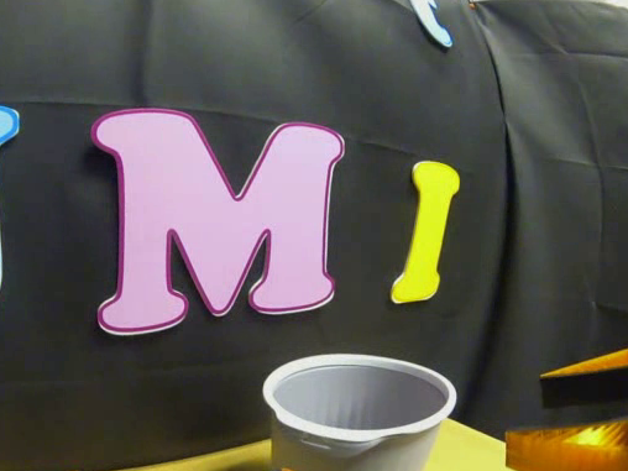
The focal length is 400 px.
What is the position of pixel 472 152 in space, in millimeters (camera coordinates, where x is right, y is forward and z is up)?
(332, 747, 195)

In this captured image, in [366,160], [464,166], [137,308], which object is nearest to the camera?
[137,308]

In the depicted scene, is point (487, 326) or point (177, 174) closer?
point (177, 174)

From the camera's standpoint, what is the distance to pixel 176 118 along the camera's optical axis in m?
0.39

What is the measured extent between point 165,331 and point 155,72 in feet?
1.07

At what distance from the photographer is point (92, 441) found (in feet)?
1.13

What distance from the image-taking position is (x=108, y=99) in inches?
13.46

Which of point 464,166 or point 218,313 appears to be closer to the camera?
point 218,313

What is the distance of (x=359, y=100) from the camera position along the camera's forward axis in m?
0.56

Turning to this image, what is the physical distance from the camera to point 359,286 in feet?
1.90

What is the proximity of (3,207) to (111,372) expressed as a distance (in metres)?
0.23

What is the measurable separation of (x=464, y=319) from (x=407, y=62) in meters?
0.56

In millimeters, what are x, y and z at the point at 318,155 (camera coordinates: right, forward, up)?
(11, 515, 119)

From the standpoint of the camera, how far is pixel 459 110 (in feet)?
2.36

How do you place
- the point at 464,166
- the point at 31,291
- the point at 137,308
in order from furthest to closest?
the point at 464,166, the point at 137,308, the point at 31,291

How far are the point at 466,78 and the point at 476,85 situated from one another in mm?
34

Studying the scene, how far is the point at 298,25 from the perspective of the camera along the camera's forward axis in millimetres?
492

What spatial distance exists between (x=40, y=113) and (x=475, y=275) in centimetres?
79.5

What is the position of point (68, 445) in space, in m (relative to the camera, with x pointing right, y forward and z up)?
(-0.268, 0.327, -0.274)

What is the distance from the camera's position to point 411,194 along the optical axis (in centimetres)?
63.9

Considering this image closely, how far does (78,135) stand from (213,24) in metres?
0.23

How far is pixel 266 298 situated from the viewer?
0.48m
